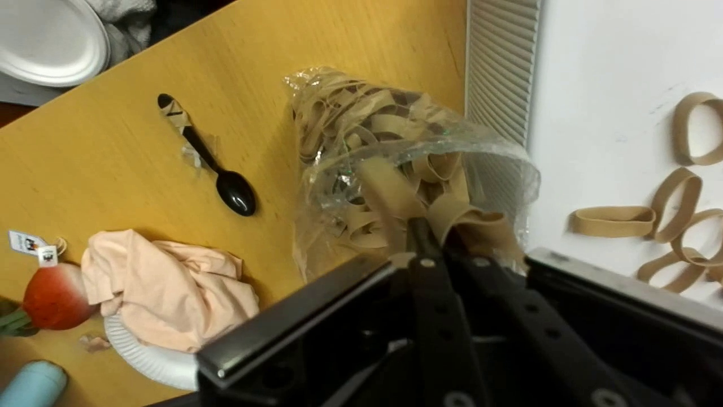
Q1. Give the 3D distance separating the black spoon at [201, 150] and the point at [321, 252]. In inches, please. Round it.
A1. It's about 11 in.

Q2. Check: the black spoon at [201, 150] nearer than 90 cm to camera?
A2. Yes.

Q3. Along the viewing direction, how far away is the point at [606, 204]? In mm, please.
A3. Close to 301 mm.

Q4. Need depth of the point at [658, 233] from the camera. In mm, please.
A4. Roughly 310 mm from the viewpoint.

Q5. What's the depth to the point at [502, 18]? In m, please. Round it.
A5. Roughly 0.31 m from the viewpoint.

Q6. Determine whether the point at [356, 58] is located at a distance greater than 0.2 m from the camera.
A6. Yes.

